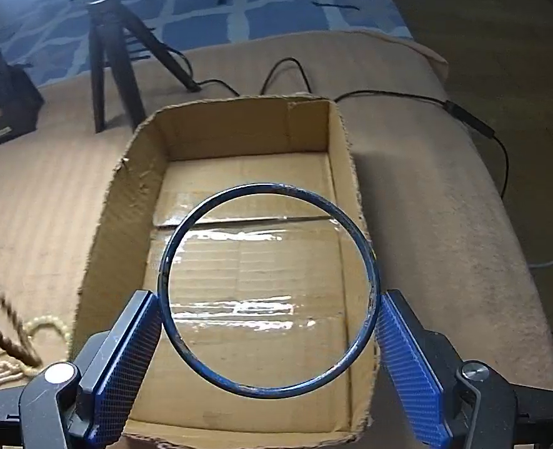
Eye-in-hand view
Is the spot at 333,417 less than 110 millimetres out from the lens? No.
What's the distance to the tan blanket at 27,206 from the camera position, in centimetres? 35.9 centimetres or so.
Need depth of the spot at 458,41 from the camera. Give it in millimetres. It's roughly 1036 millimetres from the lens.
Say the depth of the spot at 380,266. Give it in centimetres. Depth: 28.4 centimetres.
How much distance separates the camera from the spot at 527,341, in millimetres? It's roughly 237 millimetres from the lens.
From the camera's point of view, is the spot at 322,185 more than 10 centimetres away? Yes.
